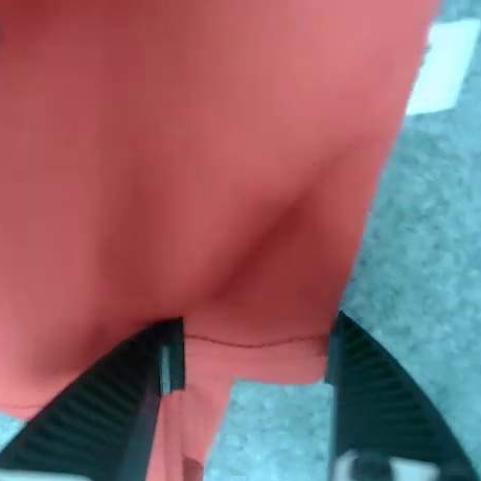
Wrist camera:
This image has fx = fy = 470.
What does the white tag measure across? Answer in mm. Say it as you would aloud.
Ten millimetres
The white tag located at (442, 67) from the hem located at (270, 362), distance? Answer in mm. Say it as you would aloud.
Eighty-two millimetres
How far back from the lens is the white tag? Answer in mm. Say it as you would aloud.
One hundred eight millimetres
